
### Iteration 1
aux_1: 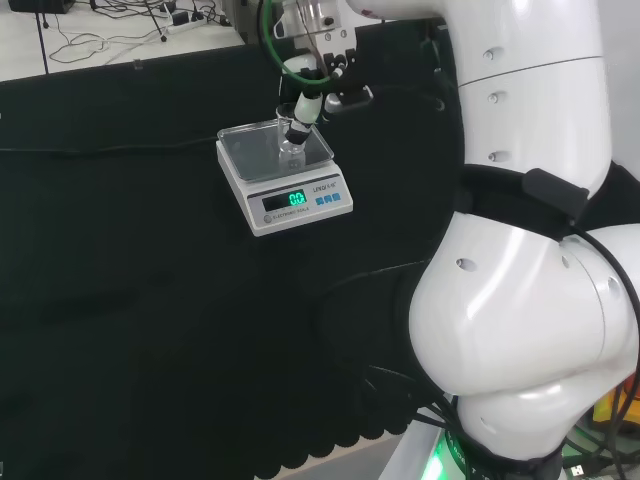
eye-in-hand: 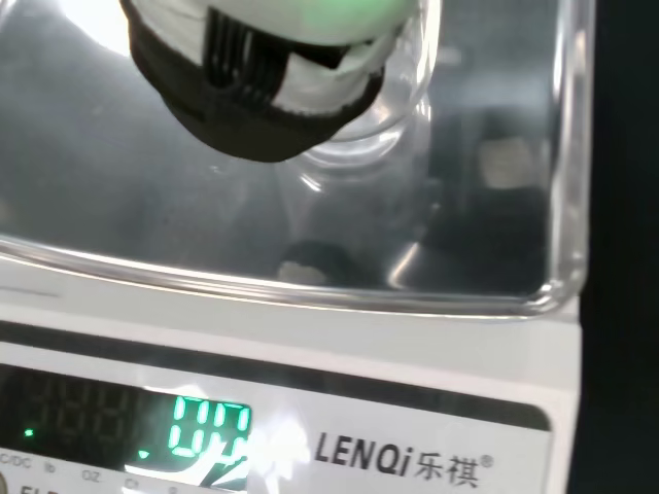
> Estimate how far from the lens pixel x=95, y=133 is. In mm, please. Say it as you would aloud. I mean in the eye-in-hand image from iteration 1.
One hundred eighty-eight millimetres.

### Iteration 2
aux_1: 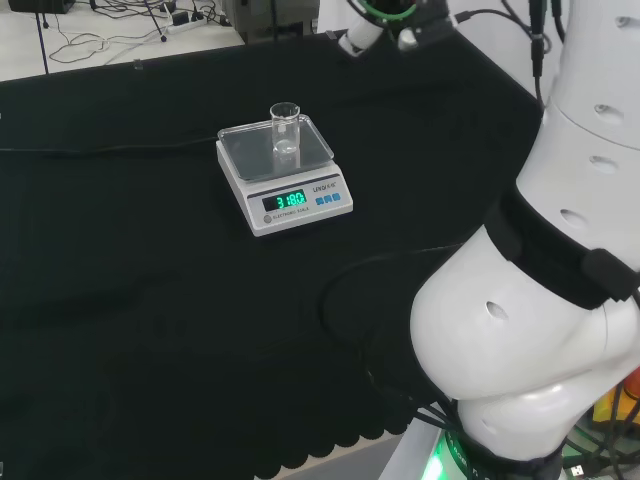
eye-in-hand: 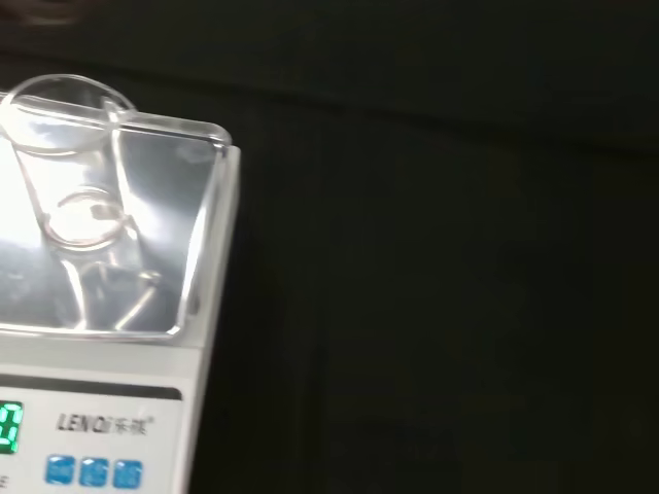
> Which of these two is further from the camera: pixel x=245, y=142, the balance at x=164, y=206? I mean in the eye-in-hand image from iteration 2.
Pixel x=245, y=142.
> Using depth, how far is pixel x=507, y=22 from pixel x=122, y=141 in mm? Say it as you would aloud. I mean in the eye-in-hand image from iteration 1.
One hundred sixteen millimetres.
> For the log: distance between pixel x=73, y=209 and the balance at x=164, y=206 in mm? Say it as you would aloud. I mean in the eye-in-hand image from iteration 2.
Forty-nine millimetres.
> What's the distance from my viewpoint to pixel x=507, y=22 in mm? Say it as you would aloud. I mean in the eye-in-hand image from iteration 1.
One hundred eighty millimetres.
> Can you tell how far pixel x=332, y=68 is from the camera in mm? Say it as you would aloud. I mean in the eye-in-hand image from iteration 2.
Five hundred twenty-six millimetres.
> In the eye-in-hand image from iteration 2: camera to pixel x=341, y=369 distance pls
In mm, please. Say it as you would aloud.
Four hundred two millimetres.
